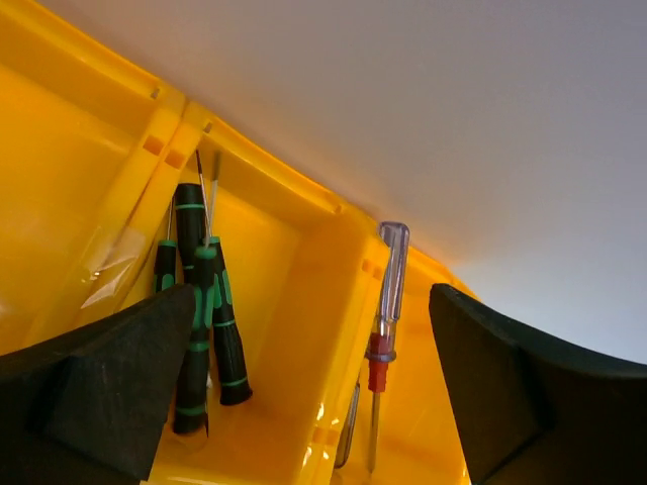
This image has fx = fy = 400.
More than 0.32 m between the camera and the spot at pixel 50,271?
[1] No
[2] Yes
1
How far back from the lens is the spot at pixel 199,334?
[1] 0.34 m
[2] 0.21 m
[3] 0.12 m
[4] 0.08 m
2
From this vantage point, how far off is the spot at pixel 288,267?
[1] 0.12 m
[2] 0.27 m
2
I'd like to know the distance between the spot at pixel 85,453 and the spot at pixel 288,267.
[1] 0.29 m
[2] 0.19 m
[3] 0.08 m
[4] 0.12 m
2
Measure how far the spot at pixel 461,124 and the spot at pixel 238,36 are from each other.
[1] 0.21 m
[2] 0.05 m
[3] 0.10 m
3
What depth would a depth sensor at the camera report for the spot at pixel 238,36?
[1] 0.16 m
[2] 0.08 m
1
Ranking the spot at pixel 461,124 and the spot at pixel 527,430 by distance from the camera, which comes out farther?
[1] the spot at pixel 527,430
[2] the spot at pixel 461,124
2
